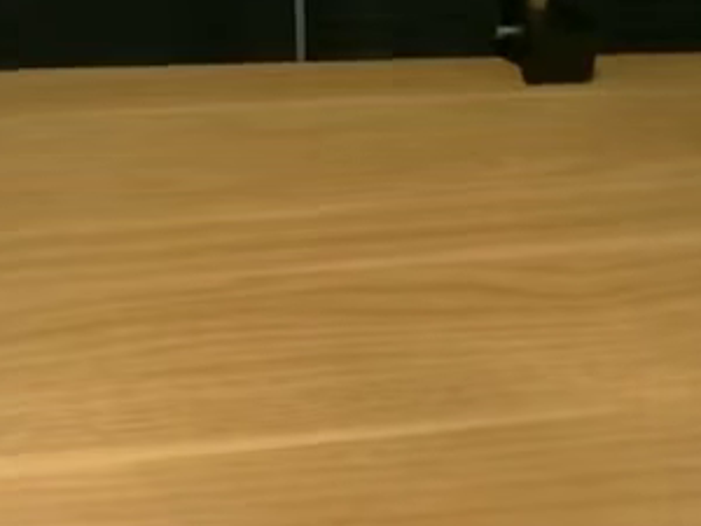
Relative to the camera, the point at (519, 508) sits at a depth of 29 centimeters.
Ranking the point at (167, 248) and the point at (358, 377) by depth, the farther comes out as the point at (167, 248).
The distance between the lens and the point at (160, 433) is 31 centimeters.
